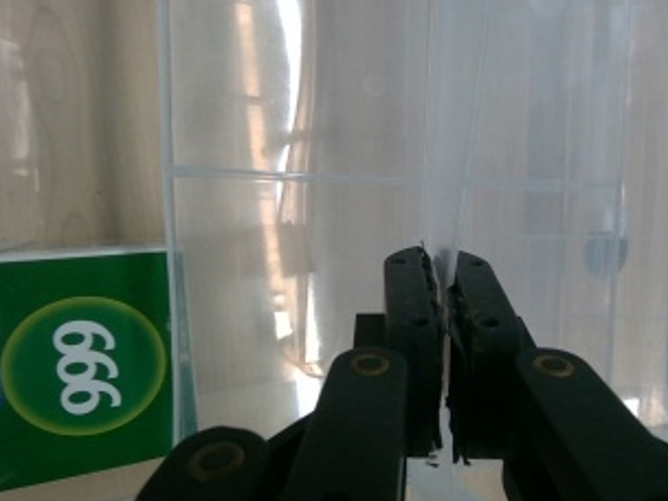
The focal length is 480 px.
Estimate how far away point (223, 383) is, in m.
0.262
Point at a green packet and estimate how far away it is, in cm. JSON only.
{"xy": [62, 317], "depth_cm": 17.7}
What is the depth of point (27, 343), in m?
0.173
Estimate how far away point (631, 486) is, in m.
0.051
